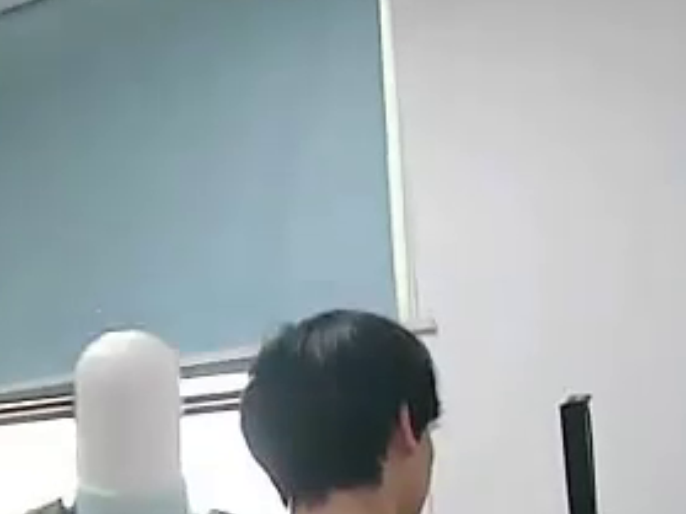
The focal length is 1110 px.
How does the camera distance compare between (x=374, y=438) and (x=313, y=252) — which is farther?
(x=313, y=252)

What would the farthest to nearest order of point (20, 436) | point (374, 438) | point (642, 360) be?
1. point (20, 436)
2. point (642, 360)
3. point (374, 438)

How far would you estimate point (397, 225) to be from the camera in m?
2.213

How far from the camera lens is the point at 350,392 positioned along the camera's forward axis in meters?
0.972

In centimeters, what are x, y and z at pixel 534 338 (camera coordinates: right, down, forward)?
(34.1, 14.7, 204.8)

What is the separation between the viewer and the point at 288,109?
2.438m

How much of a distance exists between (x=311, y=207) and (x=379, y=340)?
4.471 ft

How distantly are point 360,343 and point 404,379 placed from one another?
51 mm

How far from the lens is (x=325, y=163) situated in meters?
2.360

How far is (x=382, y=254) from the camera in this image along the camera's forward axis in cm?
224.2

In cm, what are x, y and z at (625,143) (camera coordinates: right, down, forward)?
(49.3, -19.6, 206.7)

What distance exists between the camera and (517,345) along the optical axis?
2060mm

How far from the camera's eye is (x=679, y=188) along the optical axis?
200.2 cm

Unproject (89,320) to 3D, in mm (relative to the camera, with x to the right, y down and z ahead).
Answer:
(-592, 148, 2558)

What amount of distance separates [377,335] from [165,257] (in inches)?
61.33

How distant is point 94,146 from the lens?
268.0 cm

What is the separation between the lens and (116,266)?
2558 millimetres

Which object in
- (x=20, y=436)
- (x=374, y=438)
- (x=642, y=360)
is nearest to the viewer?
(x=374, y=438)

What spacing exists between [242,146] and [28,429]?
851 millimetres

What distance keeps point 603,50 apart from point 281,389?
1.345 metres

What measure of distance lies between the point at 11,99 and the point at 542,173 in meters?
1.444

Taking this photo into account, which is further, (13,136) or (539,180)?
(13,136)
